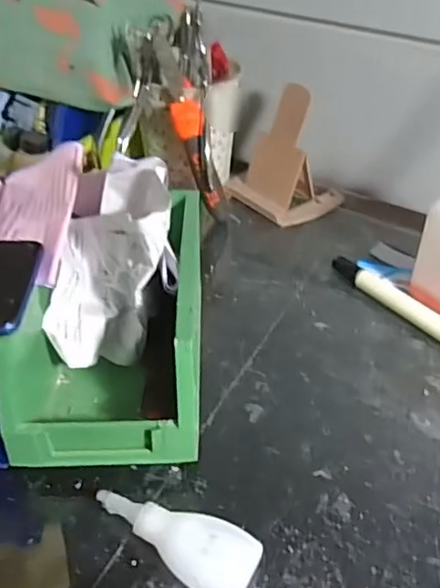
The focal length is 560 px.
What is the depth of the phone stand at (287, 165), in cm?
52.2
